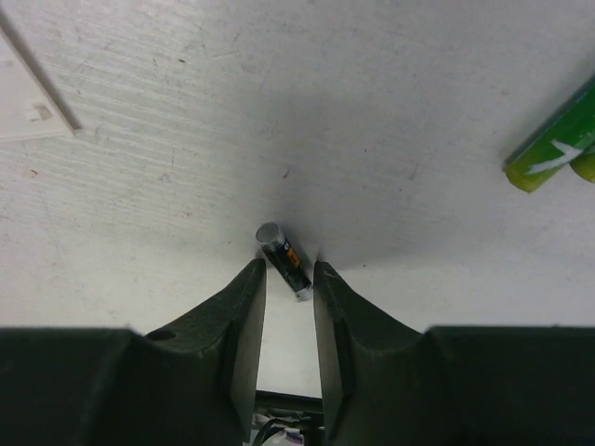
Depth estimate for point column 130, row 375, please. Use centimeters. 3.6 centimeters.
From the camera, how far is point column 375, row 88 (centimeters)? 9.1 centimeters.
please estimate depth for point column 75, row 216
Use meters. 0.131 meters.
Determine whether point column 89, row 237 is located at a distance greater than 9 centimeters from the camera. Yep.
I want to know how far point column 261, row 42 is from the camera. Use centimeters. 8.3 centimeters.
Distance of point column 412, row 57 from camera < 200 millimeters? Yep.
